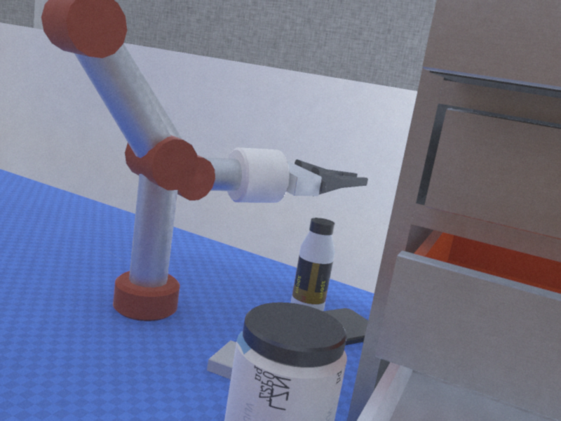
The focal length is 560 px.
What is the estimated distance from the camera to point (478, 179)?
396 mm

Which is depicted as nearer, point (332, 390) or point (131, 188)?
point (332, 390)

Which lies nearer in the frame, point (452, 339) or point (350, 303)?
point (452, 339)

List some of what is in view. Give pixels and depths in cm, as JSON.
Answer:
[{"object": "jar", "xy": [287, 365], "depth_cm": 37.8}, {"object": "bottle", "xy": [315, 264], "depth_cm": 67.3}]

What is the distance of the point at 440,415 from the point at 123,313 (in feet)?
1.107

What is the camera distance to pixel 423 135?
418 mm

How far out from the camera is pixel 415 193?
0.428m

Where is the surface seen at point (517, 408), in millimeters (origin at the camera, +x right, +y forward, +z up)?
(219, 515, -183)

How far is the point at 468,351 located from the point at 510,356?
0.024 metres

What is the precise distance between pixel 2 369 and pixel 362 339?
1.211 feet

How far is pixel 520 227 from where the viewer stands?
0.390m

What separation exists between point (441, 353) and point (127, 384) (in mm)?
280

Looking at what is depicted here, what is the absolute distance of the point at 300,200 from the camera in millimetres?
1168

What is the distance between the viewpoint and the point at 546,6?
257mm

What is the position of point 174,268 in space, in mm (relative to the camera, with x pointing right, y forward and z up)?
(-145, 769, -80)

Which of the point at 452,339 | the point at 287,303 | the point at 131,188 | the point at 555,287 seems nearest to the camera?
the point at 452,339

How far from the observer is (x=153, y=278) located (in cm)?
60.8

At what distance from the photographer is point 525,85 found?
27.6 centimetres
